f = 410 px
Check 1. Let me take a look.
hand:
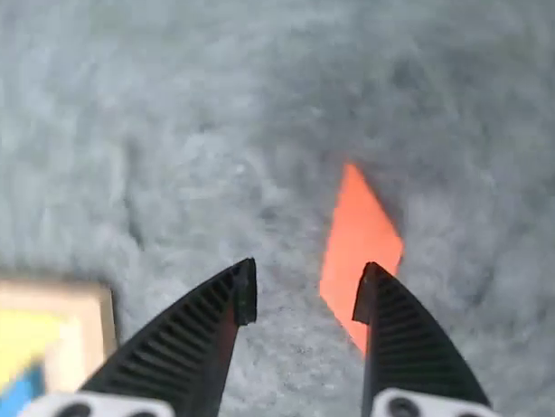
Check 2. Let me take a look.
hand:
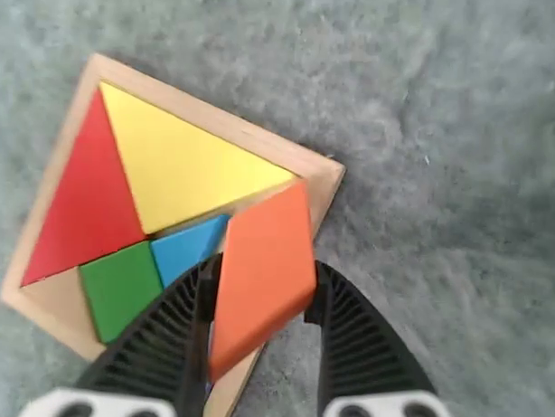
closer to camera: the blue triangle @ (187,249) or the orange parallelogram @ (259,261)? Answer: orange parallelogram
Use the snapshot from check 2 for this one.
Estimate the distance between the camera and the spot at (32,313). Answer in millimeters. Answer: 192
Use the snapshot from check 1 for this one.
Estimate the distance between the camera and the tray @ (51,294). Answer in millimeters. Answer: 163
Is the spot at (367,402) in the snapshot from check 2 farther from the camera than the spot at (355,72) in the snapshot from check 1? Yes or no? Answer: no
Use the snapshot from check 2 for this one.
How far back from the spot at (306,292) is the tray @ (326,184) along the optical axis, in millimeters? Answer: 38
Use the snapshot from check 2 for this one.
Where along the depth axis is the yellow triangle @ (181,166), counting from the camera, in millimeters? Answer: 168
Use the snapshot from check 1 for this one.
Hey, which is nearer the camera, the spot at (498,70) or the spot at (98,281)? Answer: spot at (498,70)
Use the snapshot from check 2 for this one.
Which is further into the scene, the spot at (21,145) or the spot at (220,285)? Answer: spot at (21,145)
